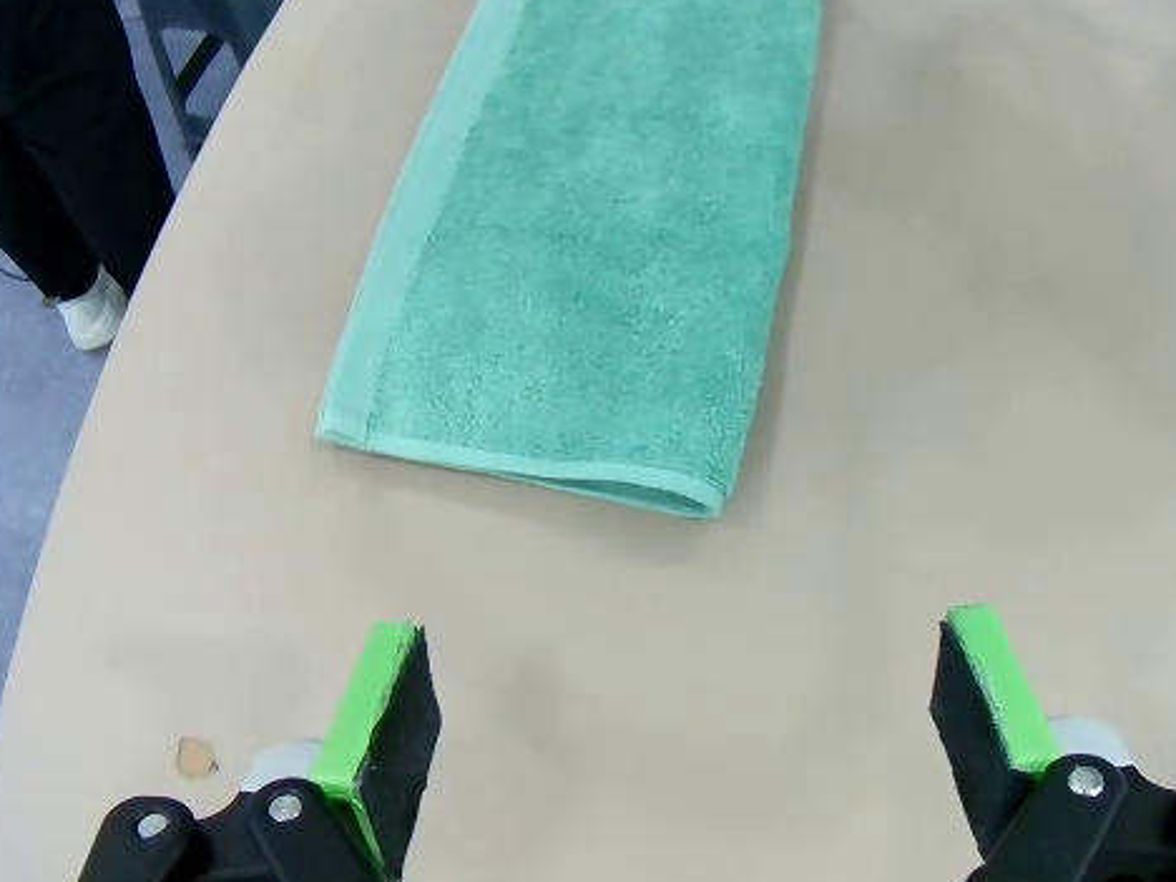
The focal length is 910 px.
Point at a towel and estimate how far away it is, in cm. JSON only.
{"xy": [566, 302], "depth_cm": 37.9}
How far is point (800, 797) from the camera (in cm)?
30.4
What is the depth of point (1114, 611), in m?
0.335
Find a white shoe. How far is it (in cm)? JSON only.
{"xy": [91, 315], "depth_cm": 125.5}
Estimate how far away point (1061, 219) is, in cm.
41.2
